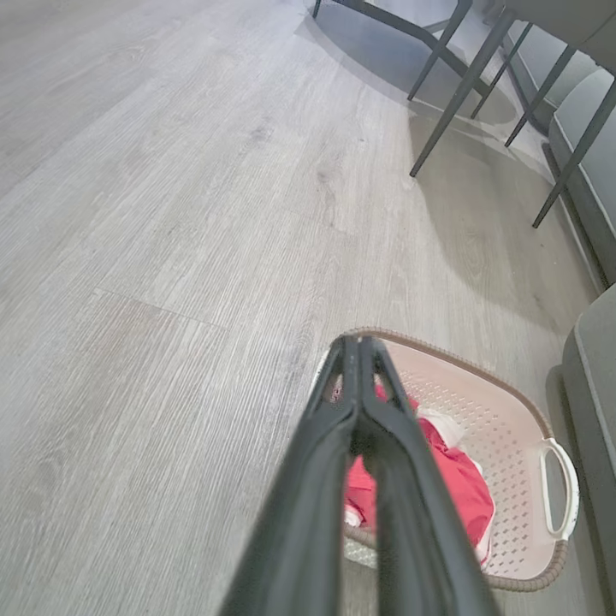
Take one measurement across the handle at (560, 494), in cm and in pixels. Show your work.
True size ≈ 9.8 cm
Edges: (557, 443), (564, 540)
Size in the image = √((564 − 557)² + (540 − 443)²) = 97 px
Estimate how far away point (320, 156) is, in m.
0.96
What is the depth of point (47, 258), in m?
0.56
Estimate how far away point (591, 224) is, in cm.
114.8
